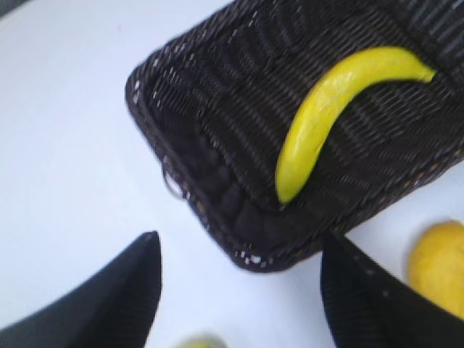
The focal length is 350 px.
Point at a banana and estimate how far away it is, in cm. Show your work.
Location: (326, 109)
Opposite edges: (277, 163), (409, 50)
Size in pixels = √((409 − 277)² + (163 − 50)²) = 174 px
True size ≈ 16.3 cm
Depth = focal length × true size / size in pixels = 350 × 16.3 / 174 = 32.8 cm
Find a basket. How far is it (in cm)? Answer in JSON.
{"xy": [191, 180], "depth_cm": 28.0}
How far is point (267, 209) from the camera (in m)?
0.347
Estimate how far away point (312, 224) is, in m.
0.272
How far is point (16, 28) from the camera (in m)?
0.402
